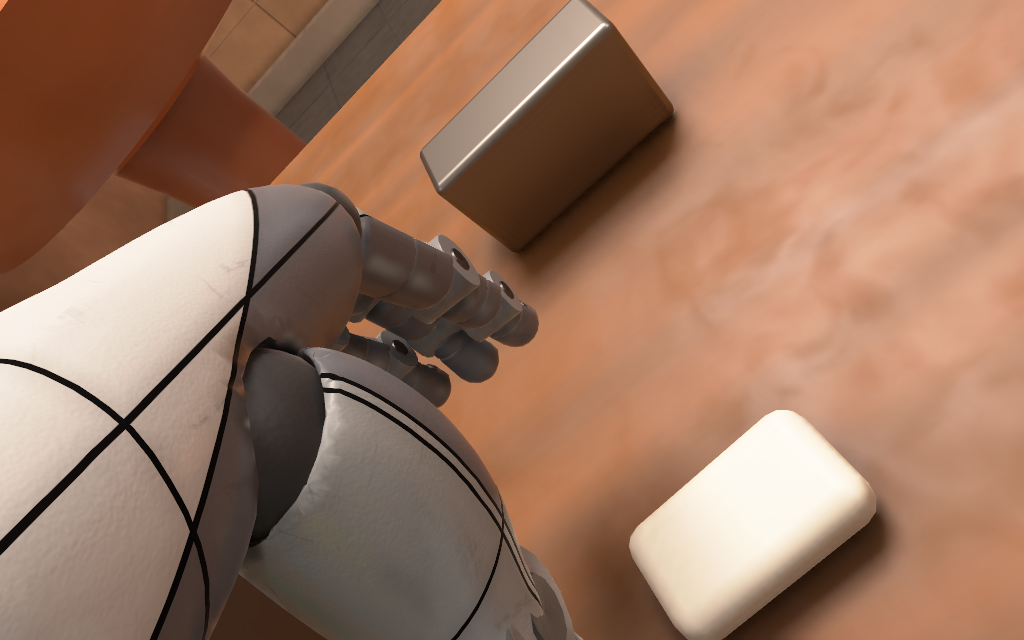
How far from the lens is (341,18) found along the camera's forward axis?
8.580 feet

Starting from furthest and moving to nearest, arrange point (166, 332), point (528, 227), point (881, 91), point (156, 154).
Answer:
point (156, 154)
point (528, 227)
point (881, 91)
point (166, 332)

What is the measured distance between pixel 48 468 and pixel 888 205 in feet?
0.831

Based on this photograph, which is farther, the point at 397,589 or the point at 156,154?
the point at 156,154

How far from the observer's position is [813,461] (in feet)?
0.663

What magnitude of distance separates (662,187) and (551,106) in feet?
0.194

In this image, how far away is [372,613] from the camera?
8.9 cm

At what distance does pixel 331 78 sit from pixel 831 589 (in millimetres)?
2677

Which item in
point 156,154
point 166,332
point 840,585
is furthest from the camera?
point 156,154

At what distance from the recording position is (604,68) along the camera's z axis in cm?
29.3

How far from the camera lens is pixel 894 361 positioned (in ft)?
0.724

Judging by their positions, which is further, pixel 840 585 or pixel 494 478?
pixel 494 478

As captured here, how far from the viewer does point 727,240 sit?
277 millimetres

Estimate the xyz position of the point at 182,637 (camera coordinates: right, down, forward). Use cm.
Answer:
(-2.9, 2.8, 6.4)

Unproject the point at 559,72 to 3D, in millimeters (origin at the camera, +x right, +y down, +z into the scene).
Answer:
(19, -100, 289)

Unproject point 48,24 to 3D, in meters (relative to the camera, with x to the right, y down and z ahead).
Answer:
(-0.589, -0.376, 0.909)

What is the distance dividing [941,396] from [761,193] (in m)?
0.102

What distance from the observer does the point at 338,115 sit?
53.9 centimetres

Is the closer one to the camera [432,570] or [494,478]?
[432,570]

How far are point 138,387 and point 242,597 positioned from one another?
0.205 metres

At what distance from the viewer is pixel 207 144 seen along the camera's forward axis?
130.9cm

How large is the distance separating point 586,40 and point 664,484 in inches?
6.86

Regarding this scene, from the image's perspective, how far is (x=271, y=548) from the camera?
8.3cm
